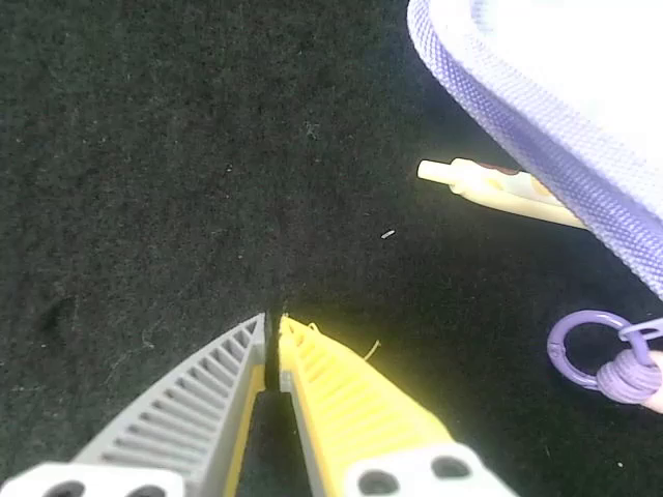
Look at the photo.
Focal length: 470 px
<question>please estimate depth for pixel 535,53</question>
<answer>15.5cm or so.</answer>
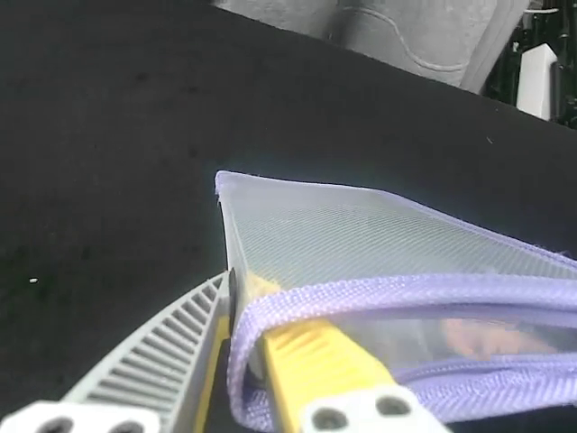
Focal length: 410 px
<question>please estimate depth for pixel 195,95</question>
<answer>29.9cm or so.</answer>
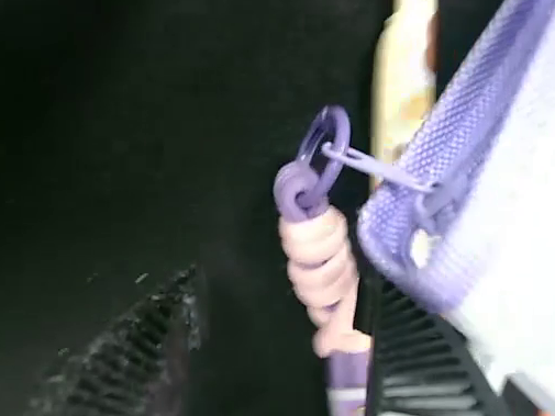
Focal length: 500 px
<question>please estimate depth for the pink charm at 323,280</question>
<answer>13.0cm or so.</answer>
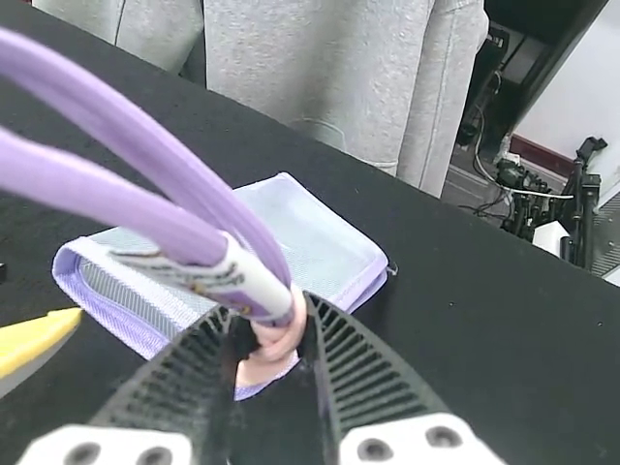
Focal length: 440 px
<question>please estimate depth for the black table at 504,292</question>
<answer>35.6cm or so.</answer>
